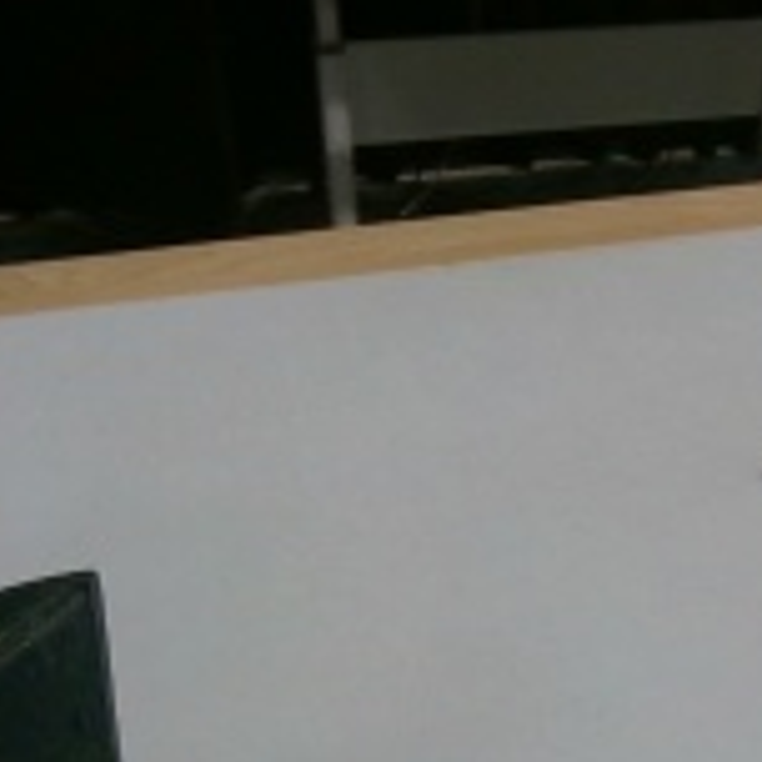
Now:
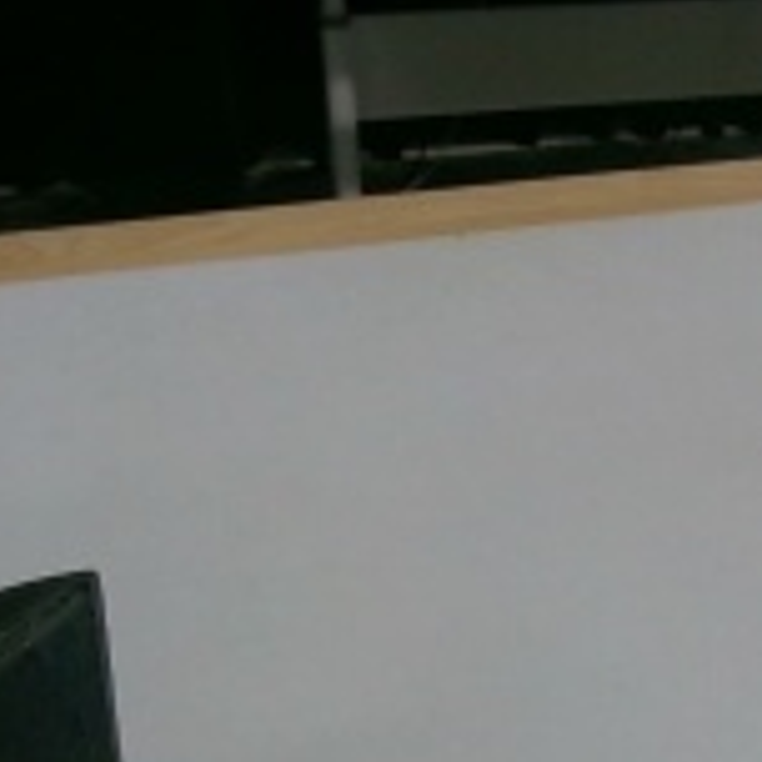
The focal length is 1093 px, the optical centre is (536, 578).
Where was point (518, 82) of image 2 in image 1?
[513, 106]
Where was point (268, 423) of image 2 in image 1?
[258, 453]
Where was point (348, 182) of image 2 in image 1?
[344, 207]
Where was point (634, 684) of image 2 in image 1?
[618, 710]
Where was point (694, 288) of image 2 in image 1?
[680, 315]
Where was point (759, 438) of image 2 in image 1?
[744, 464]
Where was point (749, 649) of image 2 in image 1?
[732, 675]
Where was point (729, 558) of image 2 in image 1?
[713, 585]
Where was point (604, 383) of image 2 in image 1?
[590, 411]
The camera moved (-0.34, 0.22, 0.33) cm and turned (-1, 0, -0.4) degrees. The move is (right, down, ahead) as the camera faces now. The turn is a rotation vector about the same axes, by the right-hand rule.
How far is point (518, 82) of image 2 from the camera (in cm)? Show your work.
Match in image 1: (513, 106)
Lens distortion: small
Without the rotation = (513, 106) rotated by (1, 0, 0.4) degrees = (516, 83)
Parallax in x = 516 - 518 = -2 px, too small to triangulate
Depth by eye ≈ 174.4 cm
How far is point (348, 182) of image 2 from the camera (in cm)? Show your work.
Match in image 1: (344, 207)
Lens distortion: small
Without the rotation = (344, 207) rotated by (1, 0, 0.4) degrees = (346, 184)
Parallax in x = 346 - 348 = -2 px, too small to triangulate
Depth by eye ≈ 168.6 cm
